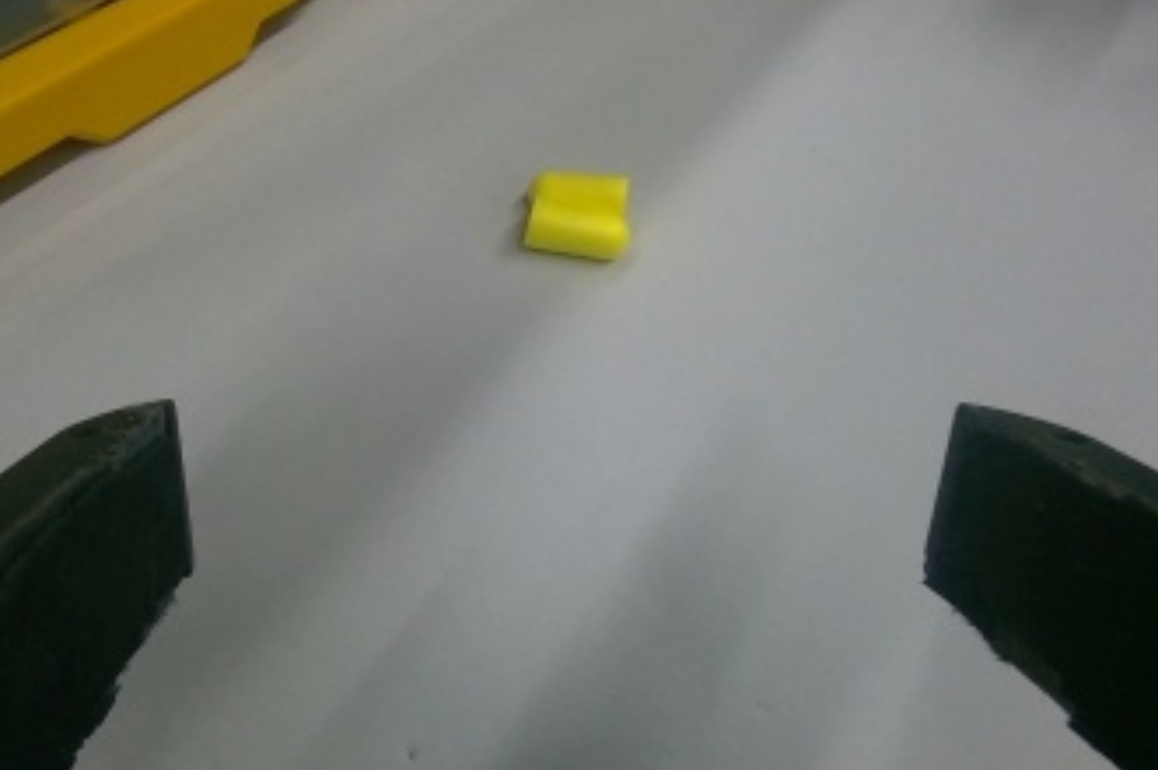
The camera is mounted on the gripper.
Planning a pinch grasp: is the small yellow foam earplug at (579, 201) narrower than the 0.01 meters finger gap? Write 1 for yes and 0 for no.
0
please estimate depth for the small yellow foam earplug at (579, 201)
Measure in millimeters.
187
